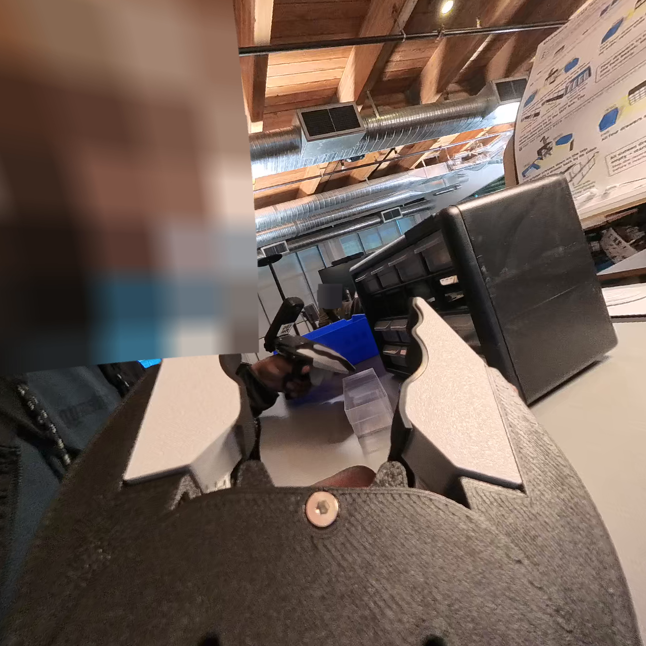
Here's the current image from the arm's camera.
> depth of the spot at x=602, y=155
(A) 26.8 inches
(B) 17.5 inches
(B)
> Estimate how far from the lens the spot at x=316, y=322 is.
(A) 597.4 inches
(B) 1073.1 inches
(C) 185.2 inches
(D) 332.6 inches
(C)
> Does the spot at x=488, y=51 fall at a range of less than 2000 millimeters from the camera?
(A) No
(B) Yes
(A)
